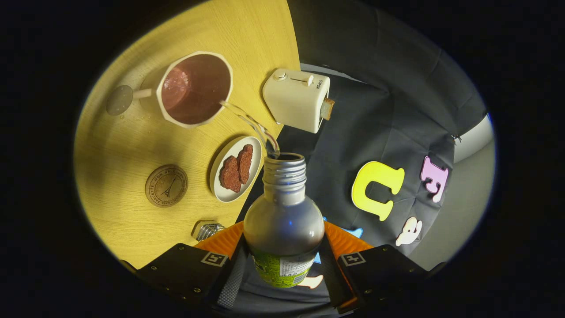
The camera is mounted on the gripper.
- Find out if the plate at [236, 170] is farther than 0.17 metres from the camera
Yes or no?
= Yes
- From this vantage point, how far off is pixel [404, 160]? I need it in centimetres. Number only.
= 62.6
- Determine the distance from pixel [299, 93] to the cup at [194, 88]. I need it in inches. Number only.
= 10.8
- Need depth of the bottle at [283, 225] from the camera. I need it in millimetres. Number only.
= 87
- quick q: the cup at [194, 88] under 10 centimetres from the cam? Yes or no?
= No
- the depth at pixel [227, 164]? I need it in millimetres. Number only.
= 351
